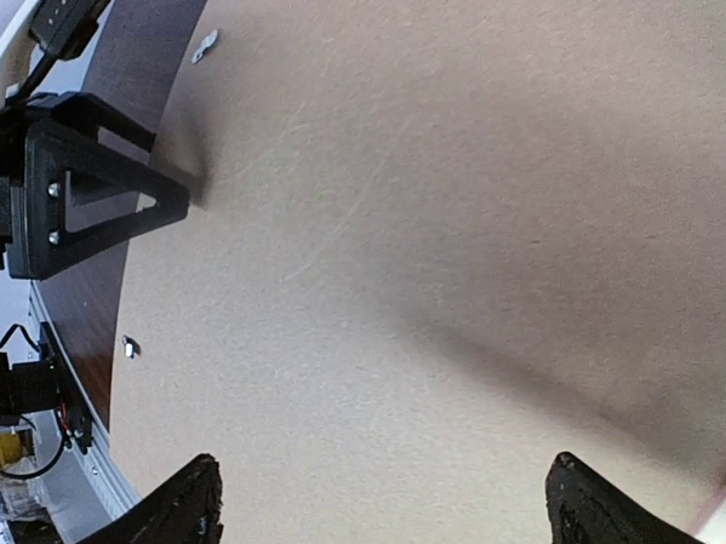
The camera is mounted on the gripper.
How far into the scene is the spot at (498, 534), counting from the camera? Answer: Along the camera's viewing axis, the spot at (498, 534) is 0.13 metres out.
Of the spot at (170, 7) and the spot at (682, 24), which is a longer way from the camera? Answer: Between the spot at (170, 7) and the spot at (682, 24), the more distant from the lens is the spot at (170, 7).
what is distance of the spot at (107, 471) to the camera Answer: The spot at (107, 471) sits 0.35 metres from the camera.
